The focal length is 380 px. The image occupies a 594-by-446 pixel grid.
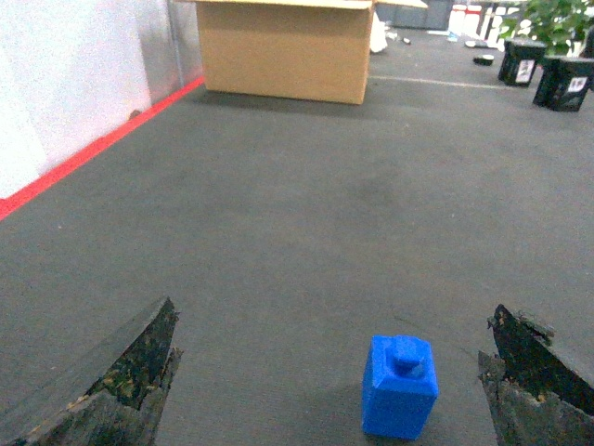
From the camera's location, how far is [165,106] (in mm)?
988

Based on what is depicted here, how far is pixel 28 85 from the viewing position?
0.622m

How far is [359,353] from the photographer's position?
0.366 m

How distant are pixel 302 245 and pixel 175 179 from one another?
0.937ft

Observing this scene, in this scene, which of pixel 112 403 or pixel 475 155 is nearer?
pixel 112 403

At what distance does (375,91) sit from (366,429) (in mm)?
1073

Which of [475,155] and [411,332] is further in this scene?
[475,155]

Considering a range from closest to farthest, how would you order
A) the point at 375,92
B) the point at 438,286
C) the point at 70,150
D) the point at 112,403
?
the point at 112,403 → the point at 438,286 → the point at 70,150 → the point at 375,92

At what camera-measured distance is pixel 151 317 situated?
0.087m

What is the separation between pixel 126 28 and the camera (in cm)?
85.4

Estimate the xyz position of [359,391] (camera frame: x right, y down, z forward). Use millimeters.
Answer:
(48, 141, 333)

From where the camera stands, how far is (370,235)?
1.749ft

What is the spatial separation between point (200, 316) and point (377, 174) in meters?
0.434

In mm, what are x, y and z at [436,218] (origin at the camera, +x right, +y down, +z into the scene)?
(201, -22, 577)

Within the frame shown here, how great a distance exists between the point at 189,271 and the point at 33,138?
0.434 metres

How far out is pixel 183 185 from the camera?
2.087ft

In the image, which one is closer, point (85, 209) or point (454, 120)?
point (85, 209)

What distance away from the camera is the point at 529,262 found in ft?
1.628

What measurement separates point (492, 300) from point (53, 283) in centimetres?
50.9

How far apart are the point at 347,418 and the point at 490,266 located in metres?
0.292

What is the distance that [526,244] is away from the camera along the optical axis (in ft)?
1.744

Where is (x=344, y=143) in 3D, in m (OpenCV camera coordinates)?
(0.084, -0.194, 0.814)

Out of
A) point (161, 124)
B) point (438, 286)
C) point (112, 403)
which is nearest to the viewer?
point (112, 403)
